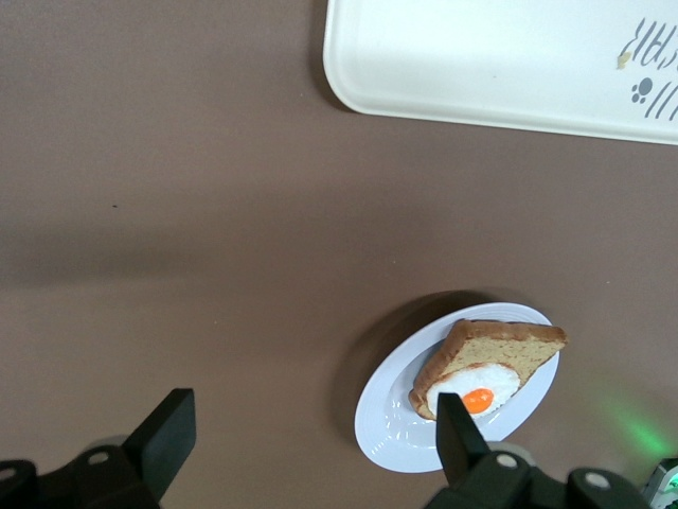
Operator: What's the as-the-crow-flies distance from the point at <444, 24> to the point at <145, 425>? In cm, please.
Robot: 27.3 centimetres
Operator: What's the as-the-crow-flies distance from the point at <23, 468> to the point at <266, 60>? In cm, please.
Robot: 22.6 centimetres
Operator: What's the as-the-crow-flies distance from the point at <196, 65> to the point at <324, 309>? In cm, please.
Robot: 20.1 centimetres
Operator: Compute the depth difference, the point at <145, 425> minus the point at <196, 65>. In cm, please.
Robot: -11.4 centimetres
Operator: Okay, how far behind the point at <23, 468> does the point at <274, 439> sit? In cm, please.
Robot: 30.3 centimetres
